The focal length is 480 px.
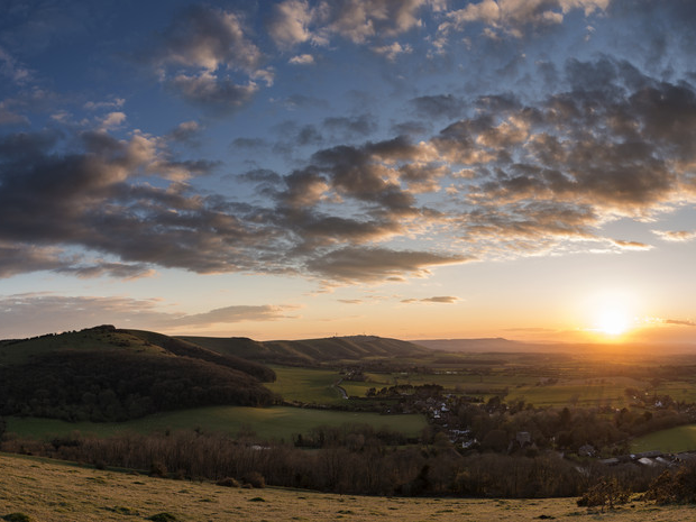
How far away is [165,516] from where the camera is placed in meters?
32.4

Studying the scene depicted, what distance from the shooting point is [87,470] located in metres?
57.7

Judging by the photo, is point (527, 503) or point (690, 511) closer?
point (690, 511)

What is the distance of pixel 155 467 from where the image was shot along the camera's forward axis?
69791mm

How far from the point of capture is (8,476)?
39.3 m

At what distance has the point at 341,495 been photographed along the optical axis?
69232 millimetres

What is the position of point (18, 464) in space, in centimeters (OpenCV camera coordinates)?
(-3423, 2089, 4984)

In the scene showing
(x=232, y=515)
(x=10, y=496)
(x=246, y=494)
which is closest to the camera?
(x=10, y=496)

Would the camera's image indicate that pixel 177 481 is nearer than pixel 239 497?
No

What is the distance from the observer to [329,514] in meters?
43.3

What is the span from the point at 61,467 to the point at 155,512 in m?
29.1

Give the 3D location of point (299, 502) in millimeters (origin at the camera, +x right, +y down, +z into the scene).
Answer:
(-5418, 26617, 53085)

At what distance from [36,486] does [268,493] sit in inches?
1216

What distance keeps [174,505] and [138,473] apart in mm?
34519

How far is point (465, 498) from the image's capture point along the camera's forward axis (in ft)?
253

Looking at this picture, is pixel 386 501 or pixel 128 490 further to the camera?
pixel 386 501

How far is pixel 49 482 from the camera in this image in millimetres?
40994

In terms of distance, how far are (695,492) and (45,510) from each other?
53.2 metres

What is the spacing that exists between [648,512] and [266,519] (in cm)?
3033

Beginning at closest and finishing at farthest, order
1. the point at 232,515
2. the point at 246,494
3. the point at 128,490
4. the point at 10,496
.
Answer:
the point at 10,496 < the point at 232,515 < the point at 128,490 < the point at 246,494

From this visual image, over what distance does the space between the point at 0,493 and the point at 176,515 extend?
37.7 feet

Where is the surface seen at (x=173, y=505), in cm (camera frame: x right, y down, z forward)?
(-1409, 1959, 3864)

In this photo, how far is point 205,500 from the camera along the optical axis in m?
44.8
